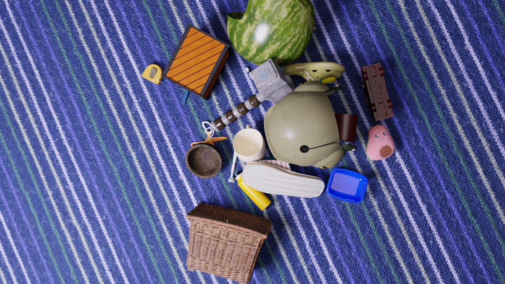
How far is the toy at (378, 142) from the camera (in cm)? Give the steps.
Edges: (380, 124), (380, 159)
Actual span ≈ 10.9 cm
Span in the image = 159 - 124 = 35 px
Focal length ≈ 360 px
Distance from the camera = focal length × actual span / span in the image = 360 × 10.9 / 35 = 112.1 cm
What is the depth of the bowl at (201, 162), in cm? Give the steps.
Edges: (185, 161), (222, 161)
Actual span ≈ 12.0 cm
Span in the image = 222 - 185 = 37 px
Distance from the camera = focal length × actual span / span in the image = 360 × 12.0 / 37 = 116.8 cm
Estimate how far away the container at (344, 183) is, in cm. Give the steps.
Edges: (328, 180), (365, 191)
Actual span ≈ 12.1 cm
Span in the image = √((365 - 328)² + (191 - 180)²) = 39 px
Distance from the camera = focal length × actual span / span in the image = 360 × 12.1 / 39 = 111.7 cm
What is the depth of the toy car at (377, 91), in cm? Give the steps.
Edges: (369, 65), (383, 119)
Actual span ≈ 17.3 cm
Span in the image = √((383 - 369)² + (119 - 65)²) = 56 px
Distance from the camera = focal length × actual span / span in the image = 360 × 17.3 / 56 = 111.2 cm
